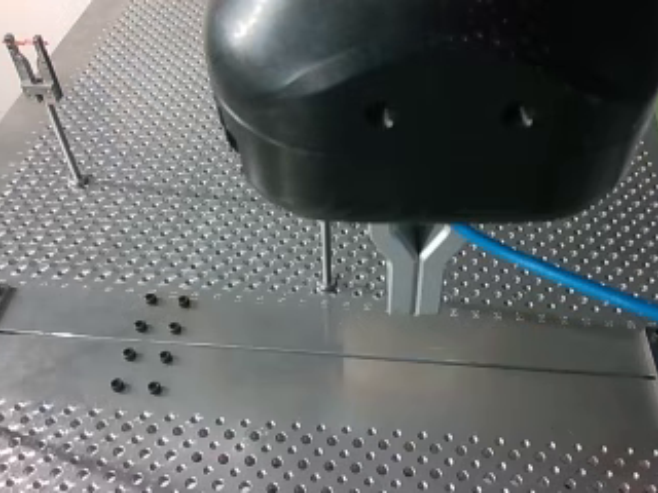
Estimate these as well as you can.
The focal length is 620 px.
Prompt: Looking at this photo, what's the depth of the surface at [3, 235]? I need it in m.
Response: approx. 0.644 m

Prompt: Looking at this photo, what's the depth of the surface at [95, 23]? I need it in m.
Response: approx. 0.941 m

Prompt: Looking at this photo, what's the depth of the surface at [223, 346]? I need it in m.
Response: approx. 0.548 m

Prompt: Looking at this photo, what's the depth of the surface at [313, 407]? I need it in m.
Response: approx. 0.504 m

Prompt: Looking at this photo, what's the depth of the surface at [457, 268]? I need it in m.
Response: approx. 0.608 m

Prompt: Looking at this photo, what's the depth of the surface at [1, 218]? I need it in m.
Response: approx. 0.661 m

